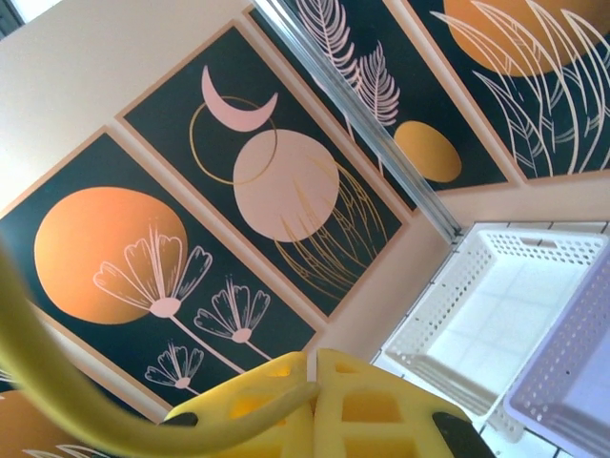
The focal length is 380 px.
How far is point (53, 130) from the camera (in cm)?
66.6
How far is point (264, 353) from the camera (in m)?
0.827
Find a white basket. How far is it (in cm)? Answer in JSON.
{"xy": [473, 331], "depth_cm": 69.6}
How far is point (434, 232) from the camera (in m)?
1.007
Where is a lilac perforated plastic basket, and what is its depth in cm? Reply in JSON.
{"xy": [559, 395], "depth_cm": 50.4}
